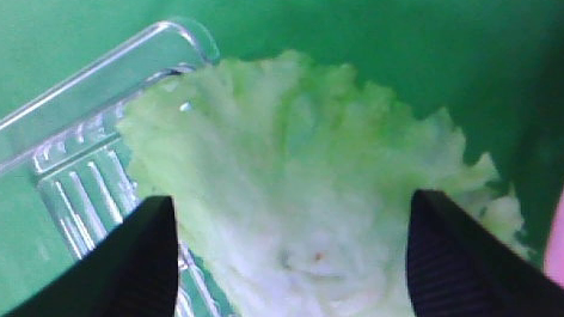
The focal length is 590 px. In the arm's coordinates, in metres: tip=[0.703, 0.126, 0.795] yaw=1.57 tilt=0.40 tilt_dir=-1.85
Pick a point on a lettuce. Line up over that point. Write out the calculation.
Lettuce: at (316, 215)
Spot straight below the gripper: (305, 214)
Error right in the image ≈ 0.002 m
Error up in the image ≈ 0.000 m
Image right, in the arm's axes = (cos(yaw), sin(yaw)) = (cos(1.57), sin(1.57)) = (0.001, 1.000)
Image up, in the arm's axes = (-sin(yaw), cos(yaw)) = (-1.000, 0.001)
Move = error right × image right + error up × image up = 0.002 × (0.001, 1.000) + 0.000 × (-1.000, 0.001) = (0.000, 0.002) m
New position = tip + move = (0.703, 0.126) + (0.000, 0.002) = (0.703, 0.128) m
Distance to move = √(0.000² + 0.002²) = 0.002 m
Already lined up (within 0.02 m)? 0.002 < 0.02, so yes
